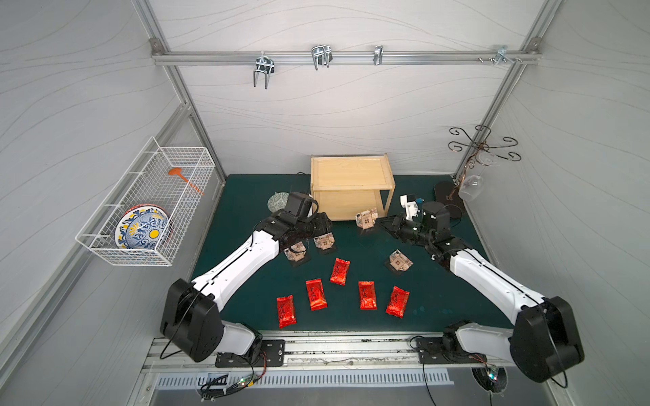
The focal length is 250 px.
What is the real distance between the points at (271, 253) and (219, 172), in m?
0.82
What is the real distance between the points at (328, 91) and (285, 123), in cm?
22.9
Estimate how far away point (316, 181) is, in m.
0.93
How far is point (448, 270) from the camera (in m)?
0.61
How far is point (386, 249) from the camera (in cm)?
99.0
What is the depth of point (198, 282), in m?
0.44
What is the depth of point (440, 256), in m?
0.61
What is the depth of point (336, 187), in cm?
90.8
